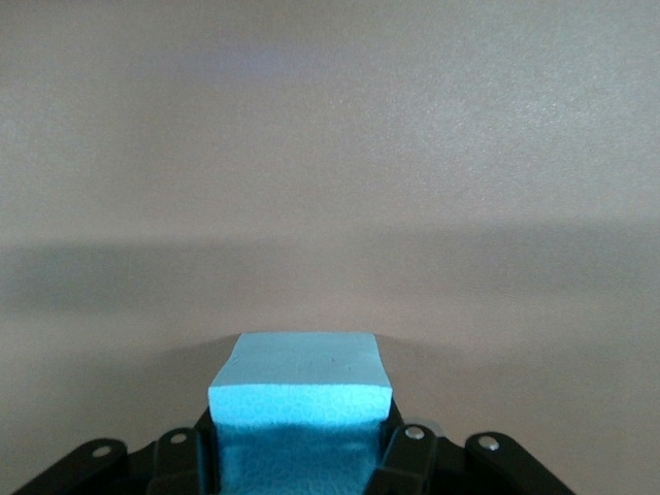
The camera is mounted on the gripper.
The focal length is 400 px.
I need to know which is nearer the camera, the light blue block @ x=301, y=387 or the point at x=271, y=163.
Answer:
The light blue block @ x=301, y=387 is the nearer one.
How far is the light blue block @ x=301, y=387 away from the point at x=189, y=240?
Answer:
88 millimetres
Judging from the image, how far is the point at x=312, y=310 from the point at x=422, y=323?
Answer:
About 49 millimetres.
